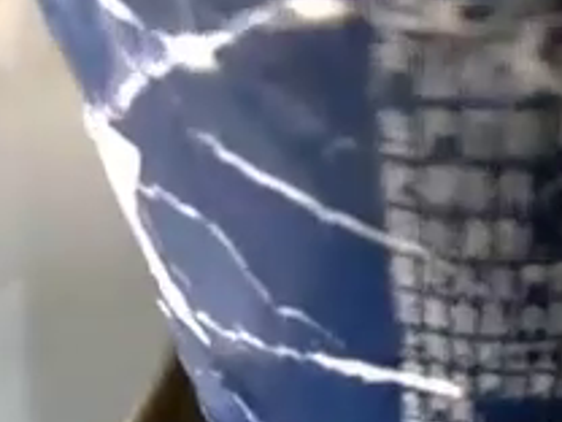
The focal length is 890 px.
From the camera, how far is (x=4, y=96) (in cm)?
29.1

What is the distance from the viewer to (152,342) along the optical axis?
0.215 meters

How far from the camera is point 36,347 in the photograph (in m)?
0.218

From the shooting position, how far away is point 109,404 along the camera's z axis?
20.5cm

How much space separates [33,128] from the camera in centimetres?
27.7

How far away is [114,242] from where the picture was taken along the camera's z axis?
239mm
